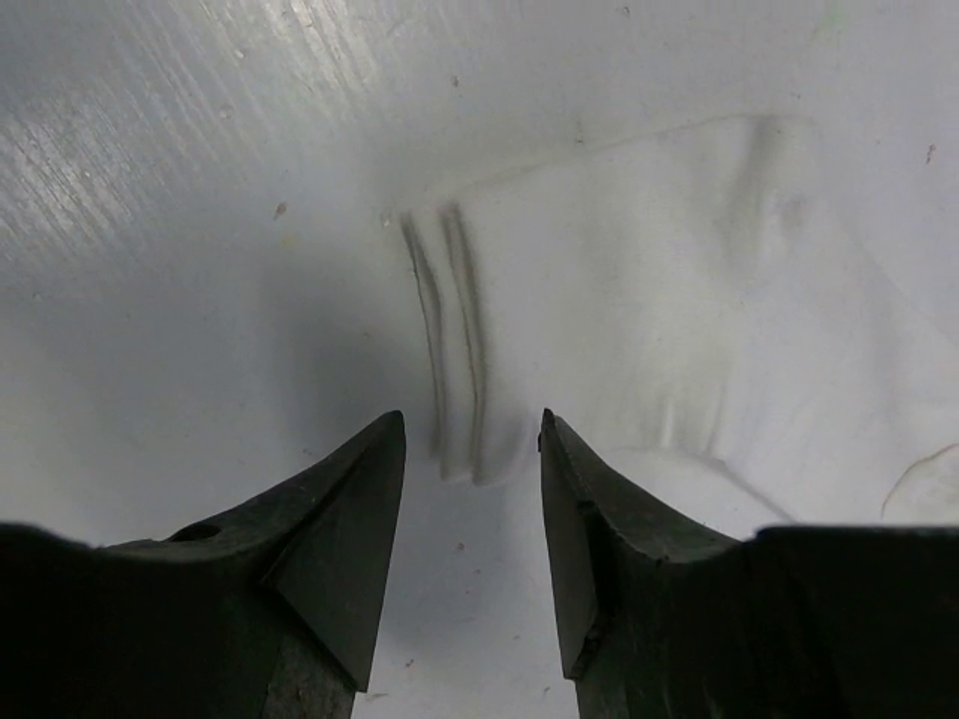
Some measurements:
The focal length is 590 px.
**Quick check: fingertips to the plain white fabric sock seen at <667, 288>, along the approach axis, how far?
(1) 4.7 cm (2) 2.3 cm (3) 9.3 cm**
(1) 4.7 cm

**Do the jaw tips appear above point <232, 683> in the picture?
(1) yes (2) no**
(1) yes

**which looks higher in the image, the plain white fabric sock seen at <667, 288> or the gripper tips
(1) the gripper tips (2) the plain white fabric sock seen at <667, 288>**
(2) the plain white fabric sock seen at <667, 288>

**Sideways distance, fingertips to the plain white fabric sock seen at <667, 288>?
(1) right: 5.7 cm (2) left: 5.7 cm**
(1) right: 5.7 cm

